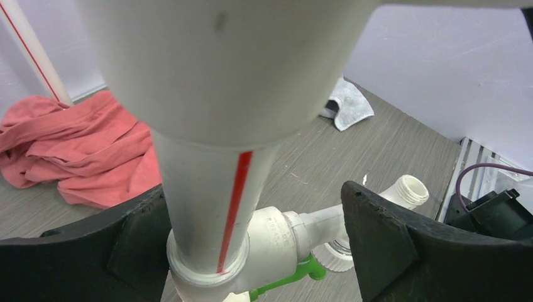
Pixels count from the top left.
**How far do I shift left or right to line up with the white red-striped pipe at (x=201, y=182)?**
Maybe 1.3 centimetres to the left.

